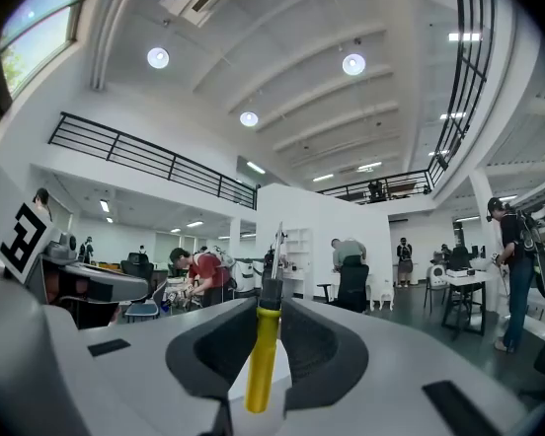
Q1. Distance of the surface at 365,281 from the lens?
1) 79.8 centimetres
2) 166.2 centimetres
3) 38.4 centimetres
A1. 2)

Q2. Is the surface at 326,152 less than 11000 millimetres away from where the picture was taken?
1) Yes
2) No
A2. 1)

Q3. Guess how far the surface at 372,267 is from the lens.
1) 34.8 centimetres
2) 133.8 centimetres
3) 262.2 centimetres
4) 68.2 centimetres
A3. 3)

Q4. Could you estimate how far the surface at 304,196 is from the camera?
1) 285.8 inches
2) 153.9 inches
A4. 2)

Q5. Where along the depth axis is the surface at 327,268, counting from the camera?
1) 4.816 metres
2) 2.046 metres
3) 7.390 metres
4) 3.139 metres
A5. 4)

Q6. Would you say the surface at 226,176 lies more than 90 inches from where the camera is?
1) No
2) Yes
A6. 2)

